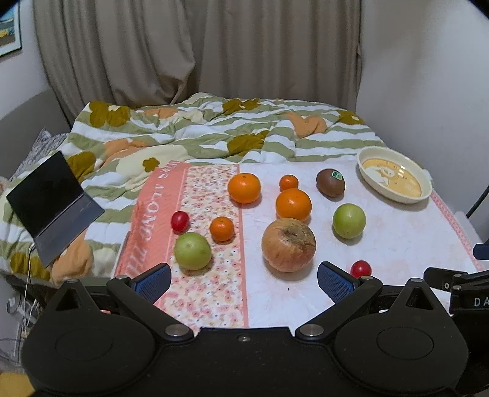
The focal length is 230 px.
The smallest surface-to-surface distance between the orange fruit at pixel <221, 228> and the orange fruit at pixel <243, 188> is 53 millimetres.
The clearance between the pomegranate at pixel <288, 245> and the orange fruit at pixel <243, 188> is 91 millimetres.
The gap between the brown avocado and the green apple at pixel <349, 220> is 62 millimetres.
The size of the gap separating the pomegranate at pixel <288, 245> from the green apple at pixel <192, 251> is 66 millimetres.
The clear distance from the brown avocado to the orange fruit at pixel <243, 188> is 114 millimetres.
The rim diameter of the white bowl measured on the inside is 190 millimetres.
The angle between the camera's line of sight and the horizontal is 43 degrees.
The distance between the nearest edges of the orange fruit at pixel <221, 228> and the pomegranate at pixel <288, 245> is 55 millimetres.
